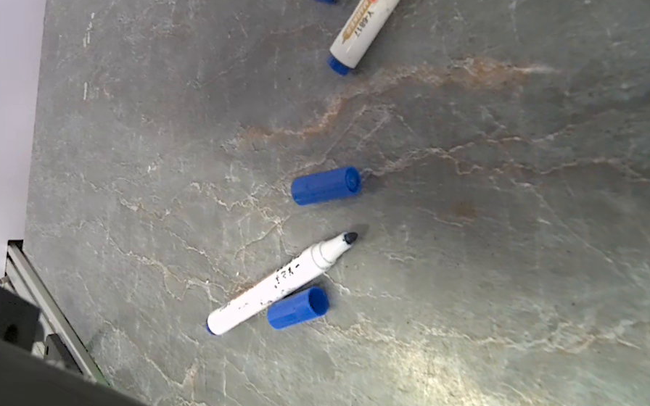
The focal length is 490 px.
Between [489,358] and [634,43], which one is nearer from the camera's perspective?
[634,43]

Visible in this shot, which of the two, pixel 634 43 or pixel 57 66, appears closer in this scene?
pixel 634 43

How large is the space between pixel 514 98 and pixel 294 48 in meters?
0.12

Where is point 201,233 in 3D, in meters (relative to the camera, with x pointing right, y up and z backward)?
(-0.084, -0.019, -0.322)

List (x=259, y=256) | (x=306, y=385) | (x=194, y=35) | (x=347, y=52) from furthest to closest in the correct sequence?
1. (x=194, y=35)
2. (x=259, y=256)
3. (x=306, y=385)
4. (x=347, y=52)

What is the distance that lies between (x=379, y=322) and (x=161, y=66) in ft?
0.82

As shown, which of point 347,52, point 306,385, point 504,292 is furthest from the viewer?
point 306,385

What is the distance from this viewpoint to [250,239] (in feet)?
0.94

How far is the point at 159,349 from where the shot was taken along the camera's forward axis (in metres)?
0.36

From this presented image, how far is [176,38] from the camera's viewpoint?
1.133 ft

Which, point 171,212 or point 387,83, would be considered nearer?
point 387,83

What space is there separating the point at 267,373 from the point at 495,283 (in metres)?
0.14

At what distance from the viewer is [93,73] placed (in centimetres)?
45.1

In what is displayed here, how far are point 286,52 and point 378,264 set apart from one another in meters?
0.12

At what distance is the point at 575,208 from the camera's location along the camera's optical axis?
0.570ft

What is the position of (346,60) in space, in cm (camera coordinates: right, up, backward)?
(0.9, 6.1, -22.4)

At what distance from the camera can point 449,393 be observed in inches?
7.97

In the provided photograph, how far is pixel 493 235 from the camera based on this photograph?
0.19m

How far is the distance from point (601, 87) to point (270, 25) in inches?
6.74

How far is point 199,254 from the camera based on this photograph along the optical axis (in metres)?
0.32

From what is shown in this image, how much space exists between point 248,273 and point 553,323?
0.543ft

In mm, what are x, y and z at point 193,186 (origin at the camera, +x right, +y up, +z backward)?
(-92, 11, -329)

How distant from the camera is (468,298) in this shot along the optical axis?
198 millimetres
